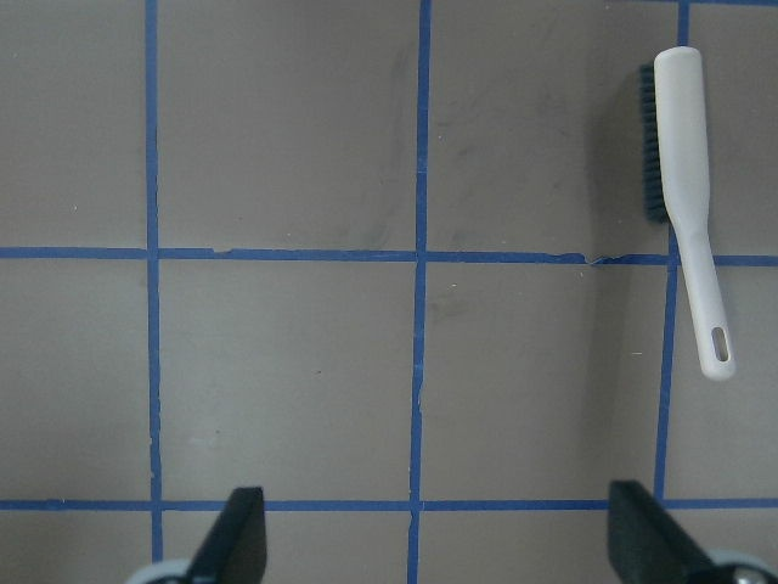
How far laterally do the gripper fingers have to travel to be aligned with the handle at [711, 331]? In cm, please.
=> right: 24.7 cm
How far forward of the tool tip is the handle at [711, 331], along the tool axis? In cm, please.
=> 29.7 cm
